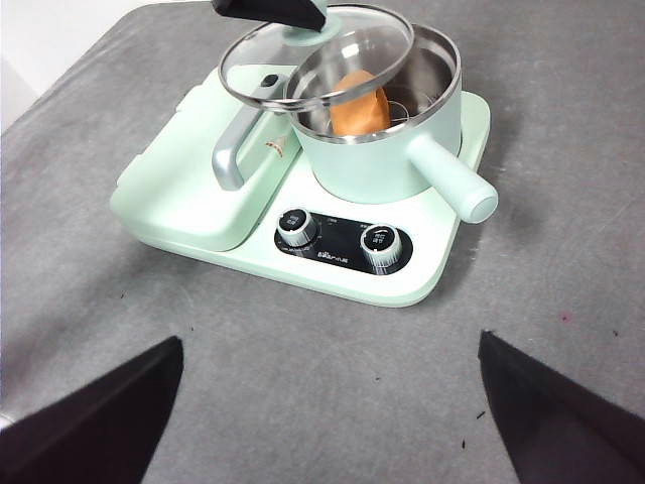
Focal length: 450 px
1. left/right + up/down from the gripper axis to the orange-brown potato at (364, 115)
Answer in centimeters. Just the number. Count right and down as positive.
2.9, -3.1
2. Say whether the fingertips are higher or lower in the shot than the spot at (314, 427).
higher
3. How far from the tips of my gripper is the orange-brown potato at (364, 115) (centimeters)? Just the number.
30.3
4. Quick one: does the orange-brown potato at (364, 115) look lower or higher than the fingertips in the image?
higher
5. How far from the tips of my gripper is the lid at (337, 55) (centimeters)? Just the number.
34.8
